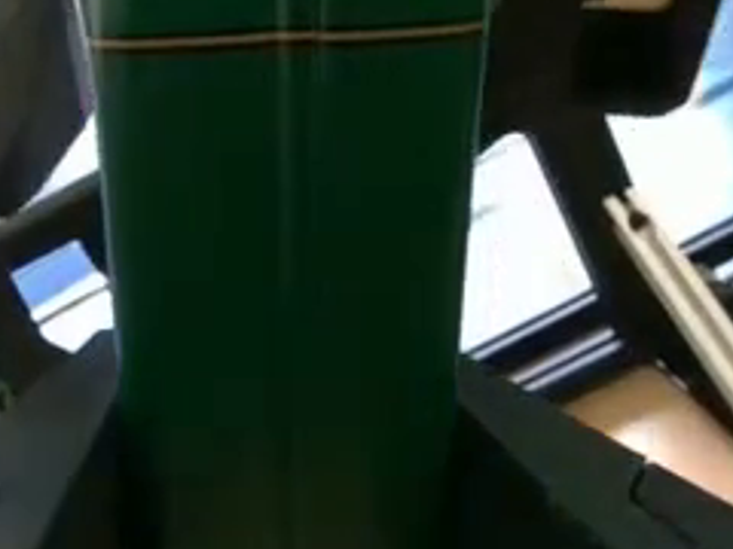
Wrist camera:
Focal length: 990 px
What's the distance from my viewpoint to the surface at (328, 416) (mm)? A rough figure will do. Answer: 83
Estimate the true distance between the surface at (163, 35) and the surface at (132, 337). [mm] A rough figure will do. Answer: 25
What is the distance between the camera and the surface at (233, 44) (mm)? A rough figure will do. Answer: 72
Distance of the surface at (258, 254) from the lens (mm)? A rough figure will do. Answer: 78
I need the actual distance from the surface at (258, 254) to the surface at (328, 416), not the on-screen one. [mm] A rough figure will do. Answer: 15
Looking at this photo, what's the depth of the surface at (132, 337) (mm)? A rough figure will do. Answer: 79
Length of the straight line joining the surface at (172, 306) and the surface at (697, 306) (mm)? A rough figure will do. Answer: 509
